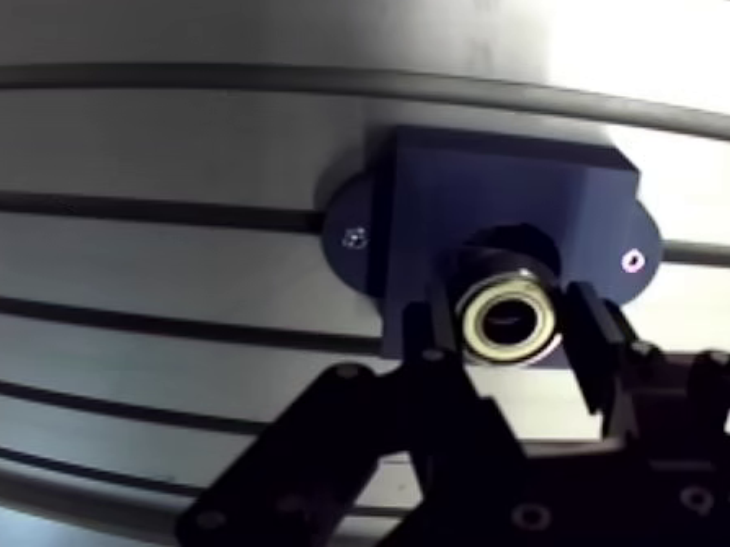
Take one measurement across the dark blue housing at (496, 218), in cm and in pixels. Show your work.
True span ~ 10.3 cm
Edges: (327, 258), (637, 186)
Span in the image = sqrt((637 - 327)**2 + (258 - 186)**2) = 318 px
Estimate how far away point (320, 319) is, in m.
0.232
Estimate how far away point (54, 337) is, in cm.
24.0
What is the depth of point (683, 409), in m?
0.105
